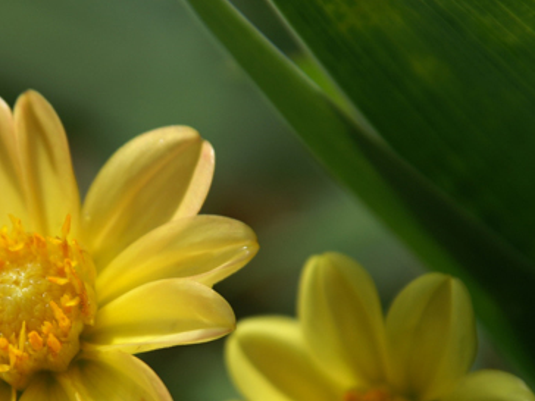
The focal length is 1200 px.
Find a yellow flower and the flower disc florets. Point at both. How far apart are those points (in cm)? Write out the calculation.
Yellow flower: pixel (34, 303), depth ≈ 15.1 cm
Flower disc florets: pixel (25, 303), depth ≈ 15.1 cm
Offset in the image plane ≈ 0.1 cm
Depth offset = 15.1 − 15.1 = 0.0 cm
Straight-line distance = √(offset in the image plane² + depth offset²) = √(0.1² + 0.0²) = 0.1 cm
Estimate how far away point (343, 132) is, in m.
0.15
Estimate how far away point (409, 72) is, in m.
0.14
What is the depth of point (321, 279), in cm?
15.1
